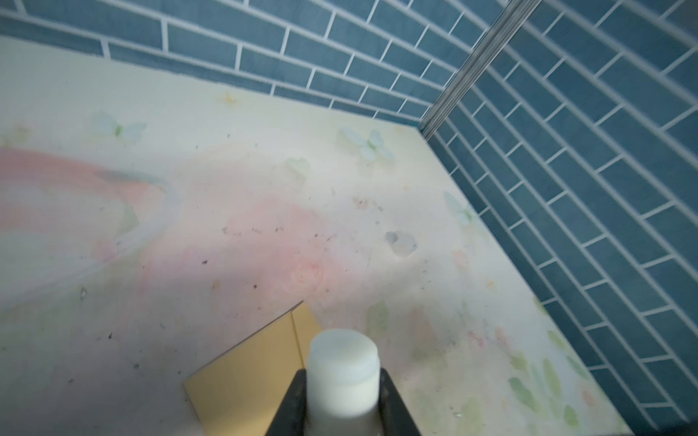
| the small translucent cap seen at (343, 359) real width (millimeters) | 21 |
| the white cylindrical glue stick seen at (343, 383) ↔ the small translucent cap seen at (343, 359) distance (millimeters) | 6 |
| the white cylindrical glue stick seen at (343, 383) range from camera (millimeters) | 67 |
